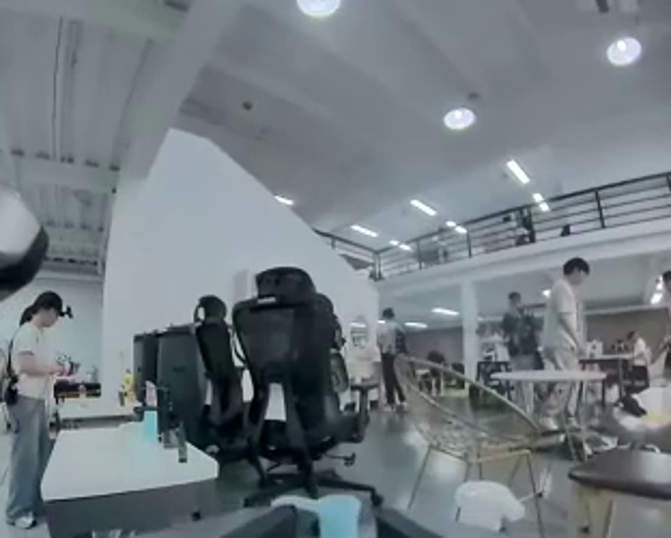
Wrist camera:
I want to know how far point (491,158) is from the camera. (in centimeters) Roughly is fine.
634 centimeters
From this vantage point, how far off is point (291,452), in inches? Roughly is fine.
47 inches
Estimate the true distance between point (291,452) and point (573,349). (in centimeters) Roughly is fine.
260 centimeters
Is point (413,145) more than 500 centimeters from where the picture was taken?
Yes
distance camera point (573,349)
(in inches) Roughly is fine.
94 inches
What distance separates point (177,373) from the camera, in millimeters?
2188 millimeters
